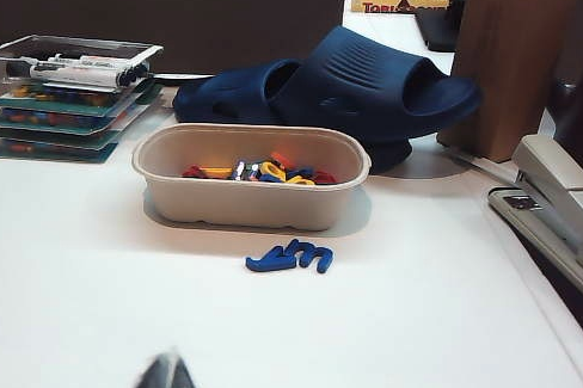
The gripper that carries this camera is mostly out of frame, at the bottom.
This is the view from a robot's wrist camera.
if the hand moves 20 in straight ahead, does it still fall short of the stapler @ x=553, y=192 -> no
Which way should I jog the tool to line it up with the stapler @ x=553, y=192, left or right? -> right
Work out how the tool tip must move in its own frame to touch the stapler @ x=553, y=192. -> 9.6 in right; 5.6 in down; 10.5 in forward
